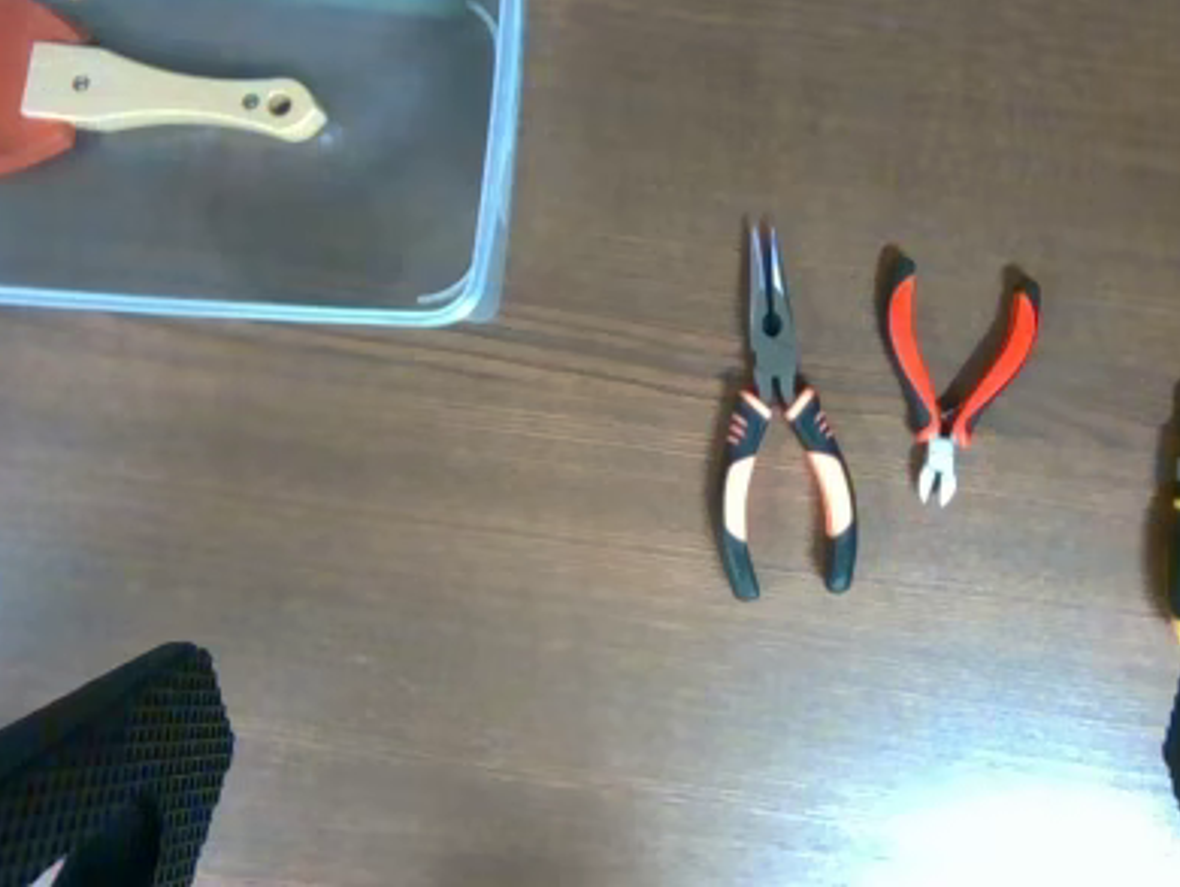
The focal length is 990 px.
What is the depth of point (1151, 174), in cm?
46.9
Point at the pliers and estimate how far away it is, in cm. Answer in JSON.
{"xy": [782, 389], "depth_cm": 44.3}
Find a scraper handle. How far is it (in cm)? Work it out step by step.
Location: (95, 89)
Edges: (29, 78), (322, 126)
Size in the image = sqrt((322 - 29)^2 + (126 - 78)^2) = 297 px
Real size: about 12.9 cm
Depth = focal length * real size / size in the image = 990 * 12.9 / 297 = 43.0 cm
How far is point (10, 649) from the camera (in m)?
0.43
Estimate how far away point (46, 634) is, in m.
0.43
